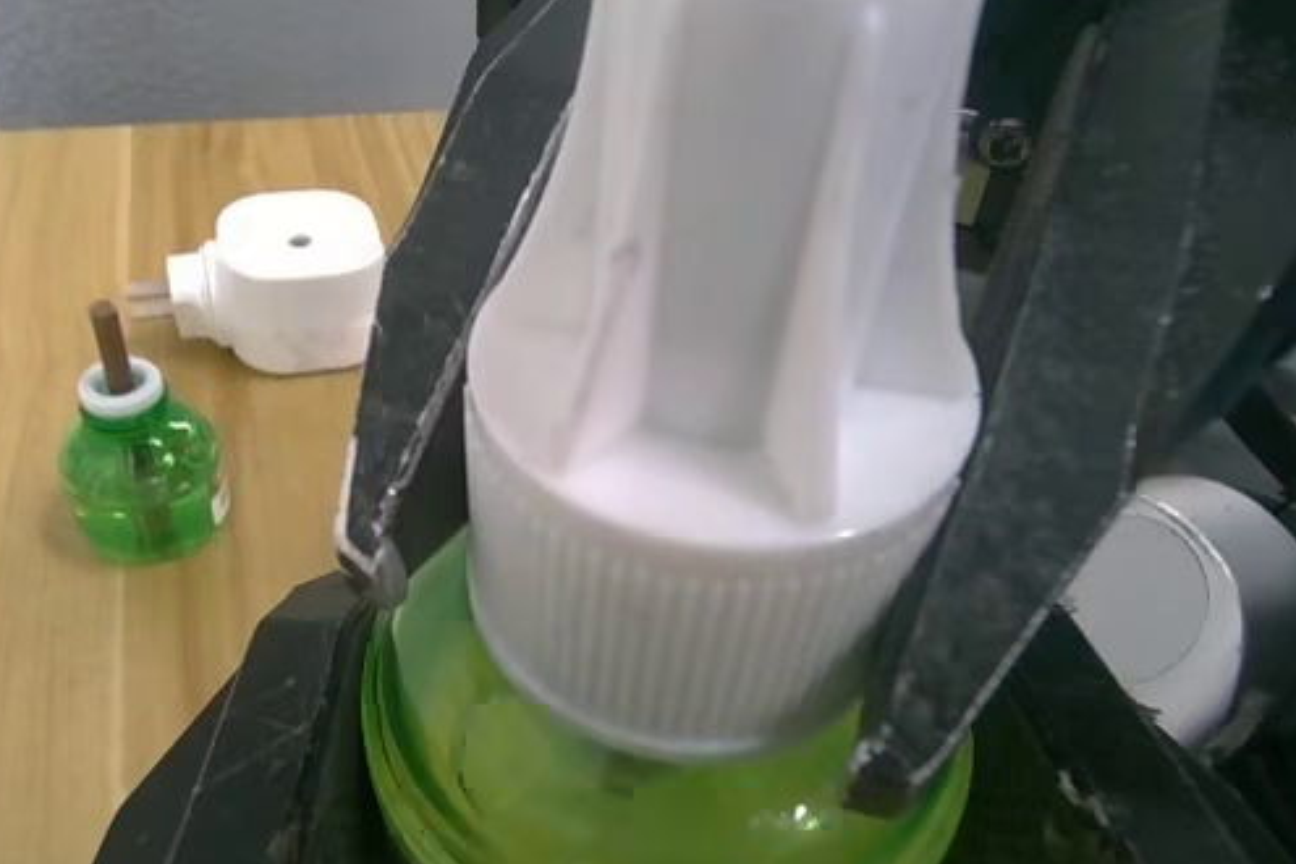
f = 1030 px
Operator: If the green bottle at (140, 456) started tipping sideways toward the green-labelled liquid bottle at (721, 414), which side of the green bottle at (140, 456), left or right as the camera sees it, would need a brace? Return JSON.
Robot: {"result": "right"}
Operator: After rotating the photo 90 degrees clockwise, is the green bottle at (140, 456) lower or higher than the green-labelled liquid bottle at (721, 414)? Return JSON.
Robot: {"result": "higher"}
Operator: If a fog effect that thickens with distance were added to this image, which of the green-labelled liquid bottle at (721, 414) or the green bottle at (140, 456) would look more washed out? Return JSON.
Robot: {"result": "the green bottle"}
